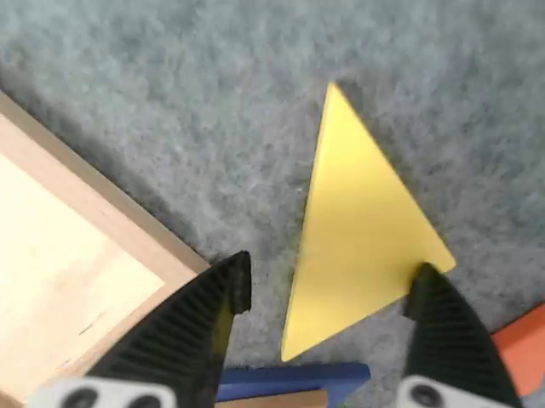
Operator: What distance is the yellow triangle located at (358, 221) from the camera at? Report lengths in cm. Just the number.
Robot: 11.7
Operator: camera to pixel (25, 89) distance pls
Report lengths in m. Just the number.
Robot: 0.109
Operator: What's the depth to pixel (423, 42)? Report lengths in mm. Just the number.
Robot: 102
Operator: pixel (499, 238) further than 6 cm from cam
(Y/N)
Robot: Y
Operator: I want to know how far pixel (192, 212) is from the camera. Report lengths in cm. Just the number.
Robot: 12.4
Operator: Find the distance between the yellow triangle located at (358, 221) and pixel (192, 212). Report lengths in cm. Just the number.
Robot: 5.2
